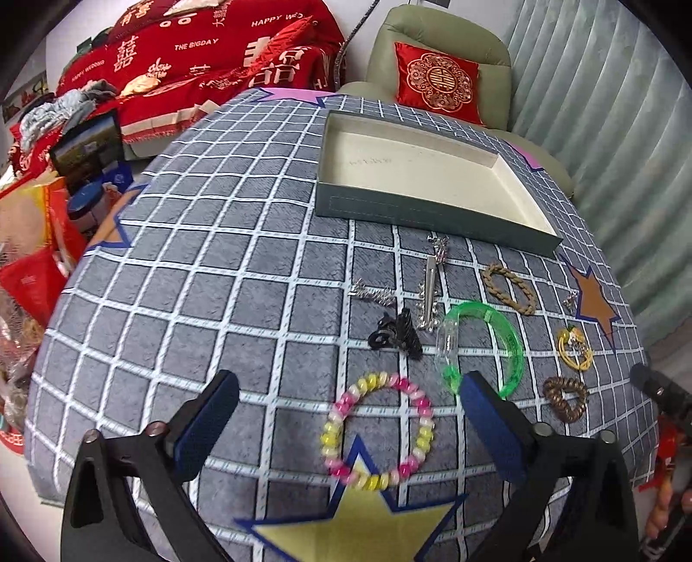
Of the spot at column 461, row 441 and the silver clip seen at column 430, row 285, which one is farther from the camera?
the silver clip seen at column 430, row 285
So how far is the empty grey-green tray seen at column 433, row 216 from the spot at column 282, row 193 in inches? Roughly is fine. Spell it out.
six inches
